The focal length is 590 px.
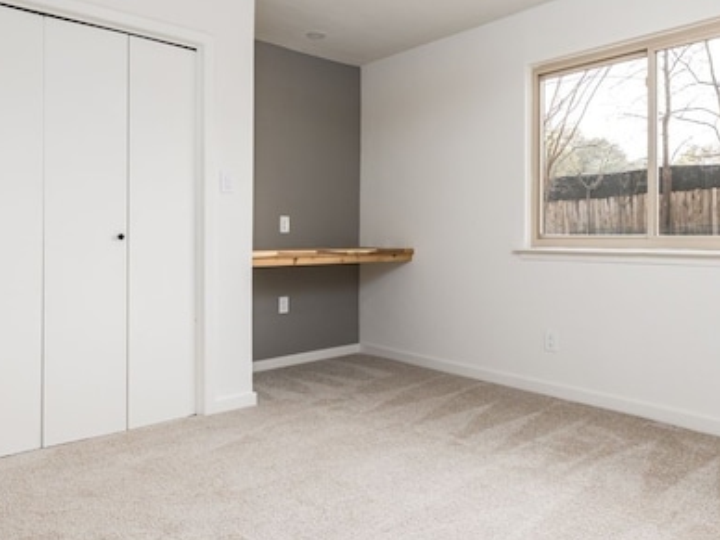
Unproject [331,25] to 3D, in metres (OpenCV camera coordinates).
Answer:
(-0.19, -1.61, 3.80)

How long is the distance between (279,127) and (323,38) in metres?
0.71

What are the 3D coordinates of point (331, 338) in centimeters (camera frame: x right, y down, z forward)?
(-23, 53, 471)

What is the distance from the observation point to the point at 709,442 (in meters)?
2.79

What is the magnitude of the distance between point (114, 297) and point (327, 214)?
205 centimetres

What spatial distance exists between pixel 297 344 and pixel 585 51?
278 cm

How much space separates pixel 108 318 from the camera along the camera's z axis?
2.91 metres

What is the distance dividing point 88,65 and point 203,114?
59 cm

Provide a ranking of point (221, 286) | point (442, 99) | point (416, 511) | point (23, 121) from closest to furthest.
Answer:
1. point (416, 511)
2. point (23, 121)
3. point (221, 286)
4. point (442, 99)

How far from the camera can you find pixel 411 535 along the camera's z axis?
6.38 feet

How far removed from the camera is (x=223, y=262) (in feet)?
10.6

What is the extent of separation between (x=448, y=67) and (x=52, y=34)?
2506 millimetres

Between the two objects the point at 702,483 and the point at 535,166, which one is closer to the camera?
the point at 702,483

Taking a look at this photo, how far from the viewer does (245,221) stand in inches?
130

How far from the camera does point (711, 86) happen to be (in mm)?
2948

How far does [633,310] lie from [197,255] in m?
2.35

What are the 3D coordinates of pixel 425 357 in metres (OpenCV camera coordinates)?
(0.48, 0.62, 4.35)

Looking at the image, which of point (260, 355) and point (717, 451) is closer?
point (717, 451)

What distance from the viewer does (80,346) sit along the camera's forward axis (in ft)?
9.28

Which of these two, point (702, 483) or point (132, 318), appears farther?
point (132, 318)

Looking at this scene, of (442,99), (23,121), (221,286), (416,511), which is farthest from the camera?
(442,99)

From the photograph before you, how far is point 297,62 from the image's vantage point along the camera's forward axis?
437 centimetres

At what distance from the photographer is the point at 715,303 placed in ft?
9.40
